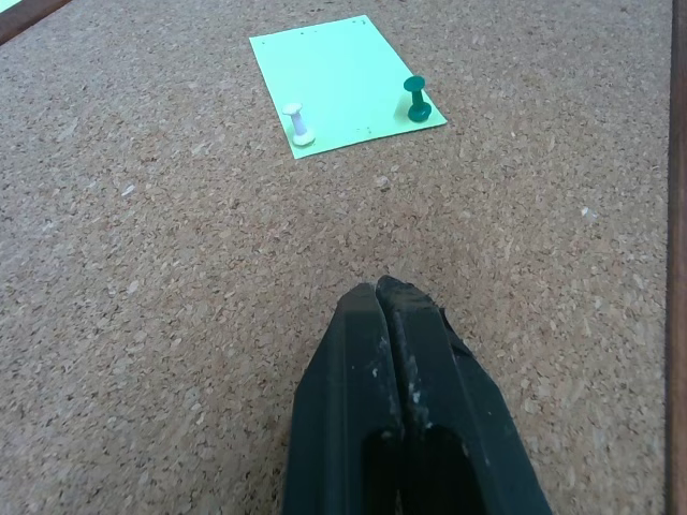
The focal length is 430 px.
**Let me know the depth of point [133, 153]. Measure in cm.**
The depth is 13.8 cm.

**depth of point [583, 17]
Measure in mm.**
175 mm or so.

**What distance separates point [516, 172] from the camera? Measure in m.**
Around 0.128 m.

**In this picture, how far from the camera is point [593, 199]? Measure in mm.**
Estimated at 121 mm.

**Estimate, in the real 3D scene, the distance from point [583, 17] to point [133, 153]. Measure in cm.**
That's roughly 18.7 cm.

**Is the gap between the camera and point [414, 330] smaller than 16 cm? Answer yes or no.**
yes

